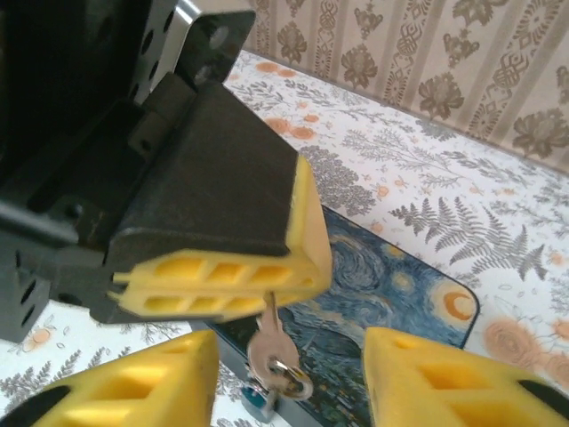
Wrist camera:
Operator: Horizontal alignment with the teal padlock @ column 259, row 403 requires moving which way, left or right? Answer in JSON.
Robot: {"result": "left"}
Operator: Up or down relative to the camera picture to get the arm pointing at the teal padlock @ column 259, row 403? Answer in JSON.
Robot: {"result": "down"}
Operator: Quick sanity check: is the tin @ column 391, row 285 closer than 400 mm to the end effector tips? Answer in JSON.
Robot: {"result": true}
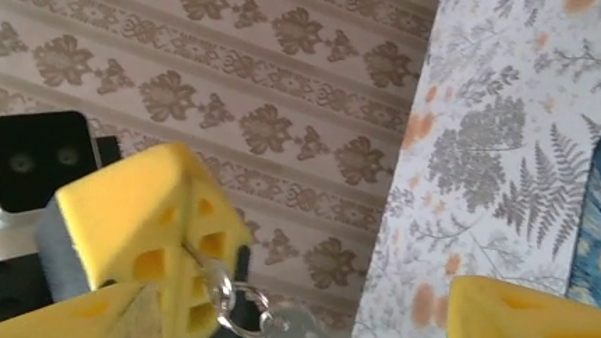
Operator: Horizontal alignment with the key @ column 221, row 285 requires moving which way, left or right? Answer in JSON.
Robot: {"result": "left"}
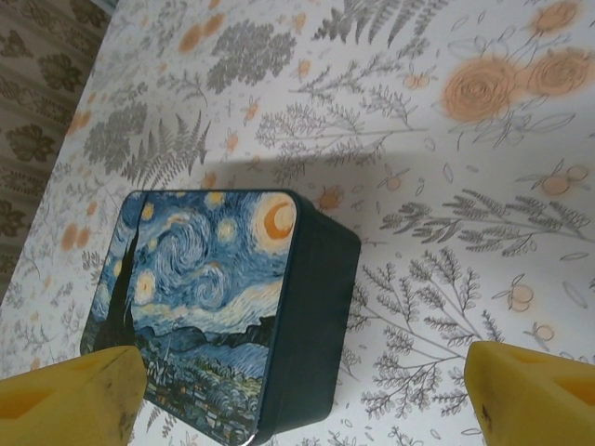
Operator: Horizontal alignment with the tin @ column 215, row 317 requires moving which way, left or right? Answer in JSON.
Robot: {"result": "left"}
